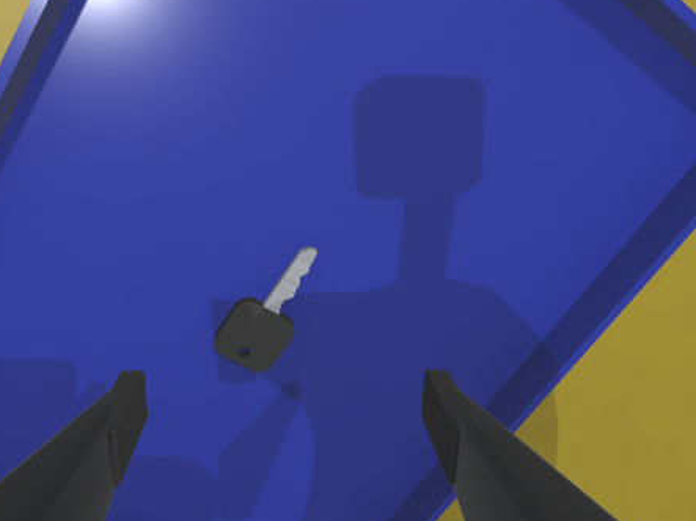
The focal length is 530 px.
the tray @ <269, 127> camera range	16.1 cm
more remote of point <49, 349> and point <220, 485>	point <220, 485>
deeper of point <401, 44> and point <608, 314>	point <608, 314>
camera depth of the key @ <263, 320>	18.2 cm
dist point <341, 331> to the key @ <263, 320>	3.0 cm
